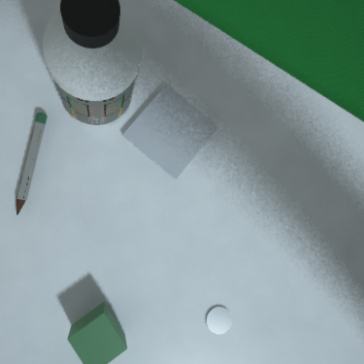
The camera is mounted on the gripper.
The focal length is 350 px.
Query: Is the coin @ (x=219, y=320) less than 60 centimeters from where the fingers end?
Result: Yes.
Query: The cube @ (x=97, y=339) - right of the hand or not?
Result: No.
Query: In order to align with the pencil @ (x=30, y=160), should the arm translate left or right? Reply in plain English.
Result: The side of the gripper that the pencil @ (x=30, y=160) is on is the left.
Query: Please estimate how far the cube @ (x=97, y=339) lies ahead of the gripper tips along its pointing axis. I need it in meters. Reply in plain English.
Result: Along the tool axis, the cube @ (x=97, y=339) sits beyond the tool tip by 0.131 meters.
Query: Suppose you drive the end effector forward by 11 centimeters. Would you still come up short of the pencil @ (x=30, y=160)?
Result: Yes.
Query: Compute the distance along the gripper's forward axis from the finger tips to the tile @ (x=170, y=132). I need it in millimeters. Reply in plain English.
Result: Projected onto the approach axis, the distance from the fingertips to the tile @ (x=170, y=132) comes to 232 millimeters.
